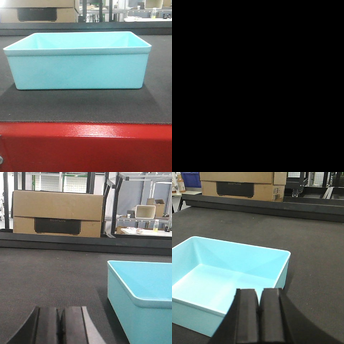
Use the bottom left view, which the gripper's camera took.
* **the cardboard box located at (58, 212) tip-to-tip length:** 47cm
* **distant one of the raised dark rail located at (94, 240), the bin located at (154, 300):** The raised dark rail
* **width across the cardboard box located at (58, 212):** 22cm
